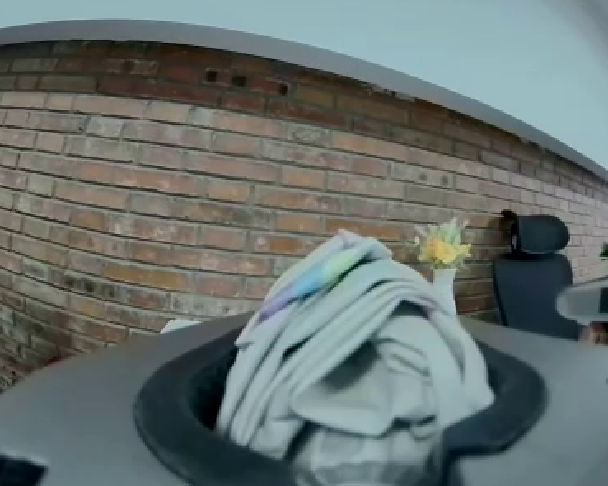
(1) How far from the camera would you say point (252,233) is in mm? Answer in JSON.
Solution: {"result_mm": 632}
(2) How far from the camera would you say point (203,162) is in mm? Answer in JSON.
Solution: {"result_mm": 590}
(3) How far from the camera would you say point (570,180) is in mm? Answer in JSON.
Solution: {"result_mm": 846}
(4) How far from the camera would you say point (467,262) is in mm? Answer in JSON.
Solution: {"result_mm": 754}
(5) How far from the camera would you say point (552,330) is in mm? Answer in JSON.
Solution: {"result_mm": 619}
